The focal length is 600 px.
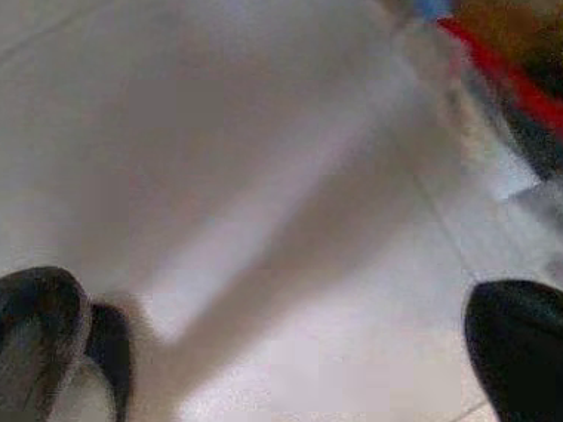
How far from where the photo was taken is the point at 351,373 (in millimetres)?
641

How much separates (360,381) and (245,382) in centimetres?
12.4

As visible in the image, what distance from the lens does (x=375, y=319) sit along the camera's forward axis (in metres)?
0.647

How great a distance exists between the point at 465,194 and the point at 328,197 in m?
0.152

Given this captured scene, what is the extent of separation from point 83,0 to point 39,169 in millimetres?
186

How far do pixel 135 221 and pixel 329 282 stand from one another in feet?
0.707

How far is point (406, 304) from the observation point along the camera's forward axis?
0.654m

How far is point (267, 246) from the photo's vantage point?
0.634 meters

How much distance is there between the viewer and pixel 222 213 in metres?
0.630

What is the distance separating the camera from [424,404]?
0.650 metres

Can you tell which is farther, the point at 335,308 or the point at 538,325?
the point at 335,308

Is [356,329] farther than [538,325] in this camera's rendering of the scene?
Yes

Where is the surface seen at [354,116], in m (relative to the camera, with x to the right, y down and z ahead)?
(0.077, -0.101, 0.656)

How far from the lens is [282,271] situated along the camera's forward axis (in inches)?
24.97

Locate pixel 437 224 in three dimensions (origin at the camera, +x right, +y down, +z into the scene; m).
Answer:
(0.168, 0.016, 0.665)

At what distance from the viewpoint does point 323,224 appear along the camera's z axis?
64.3cm

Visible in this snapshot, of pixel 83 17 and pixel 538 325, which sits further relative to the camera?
pixel 83 17

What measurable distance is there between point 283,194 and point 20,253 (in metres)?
0.285

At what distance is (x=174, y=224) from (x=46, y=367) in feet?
1.788

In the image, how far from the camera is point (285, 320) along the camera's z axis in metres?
0.634

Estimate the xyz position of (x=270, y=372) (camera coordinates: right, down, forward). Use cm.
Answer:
(-1.2, 17.2, 62.9)
